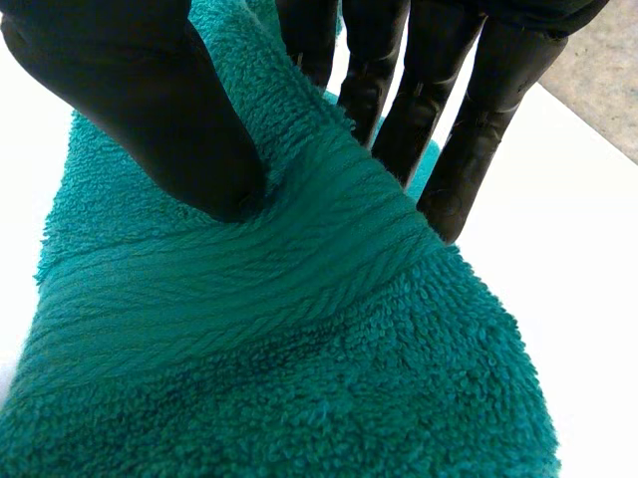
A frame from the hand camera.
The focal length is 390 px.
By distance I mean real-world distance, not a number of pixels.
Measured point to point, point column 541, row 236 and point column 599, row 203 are 15 centimetres apart.
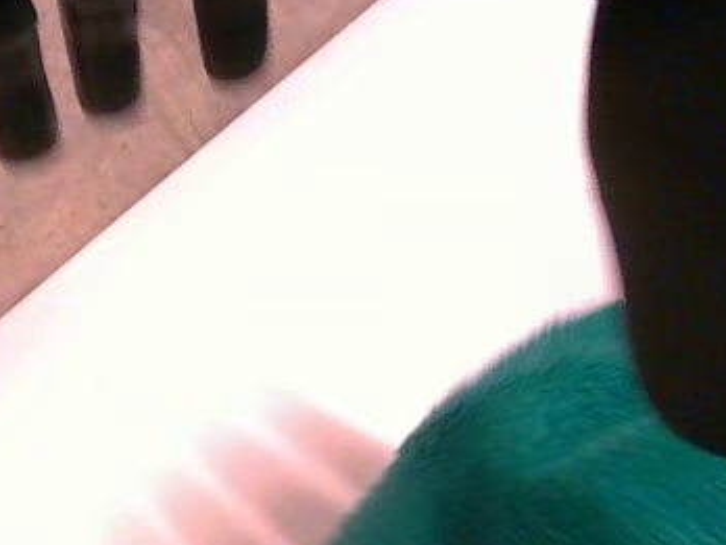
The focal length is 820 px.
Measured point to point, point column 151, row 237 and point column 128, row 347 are 14 centimetres apart.
